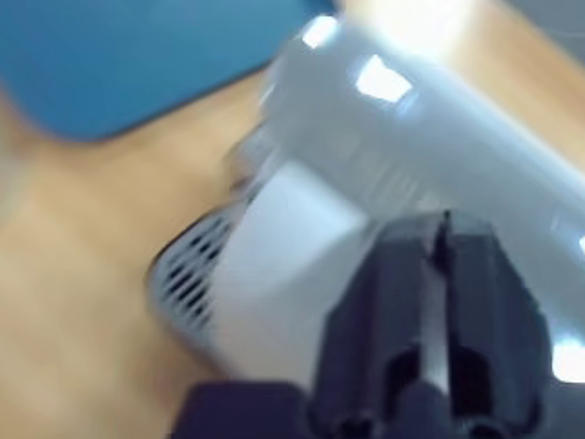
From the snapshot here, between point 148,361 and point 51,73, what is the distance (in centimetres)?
19.4

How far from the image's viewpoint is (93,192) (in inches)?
13.90

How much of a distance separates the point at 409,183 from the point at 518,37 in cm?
42.2

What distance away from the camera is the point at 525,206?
10.9 cm

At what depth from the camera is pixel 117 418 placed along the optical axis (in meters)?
0.298

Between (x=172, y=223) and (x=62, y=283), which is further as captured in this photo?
(x=172, y=223)

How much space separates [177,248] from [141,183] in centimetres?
6.4

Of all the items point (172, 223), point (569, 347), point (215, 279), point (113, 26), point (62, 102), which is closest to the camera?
point (569, 347)

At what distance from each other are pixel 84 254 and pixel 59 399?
8.0 centimetres

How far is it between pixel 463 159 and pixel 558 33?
177.4cm

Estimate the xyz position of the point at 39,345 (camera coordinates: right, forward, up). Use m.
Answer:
(-0.127, 0.311, -0.066)

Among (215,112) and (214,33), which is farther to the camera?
(214,33)

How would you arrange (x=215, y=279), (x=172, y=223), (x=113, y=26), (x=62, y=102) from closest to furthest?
(x=215, y=279)
(x=172, y=223)
(x=62, y=102)
(x=113, y=26)

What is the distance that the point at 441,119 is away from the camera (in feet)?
0.401

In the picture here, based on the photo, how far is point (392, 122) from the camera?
12.1cm

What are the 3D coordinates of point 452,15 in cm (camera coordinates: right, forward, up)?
(13.8, 46.6, 17.9)

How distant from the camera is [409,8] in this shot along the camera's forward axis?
0.461 m

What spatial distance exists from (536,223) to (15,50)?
0.371m

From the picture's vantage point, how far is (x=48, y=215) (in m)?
0.343

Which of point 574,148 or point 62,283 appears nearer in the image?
point 62,283

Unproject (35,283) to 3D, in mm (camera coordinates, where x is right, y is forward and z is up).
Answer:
(-134, 326, -35)

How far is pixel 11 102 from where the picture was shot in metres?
0.372

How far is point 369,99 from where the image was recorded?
0.404 ft
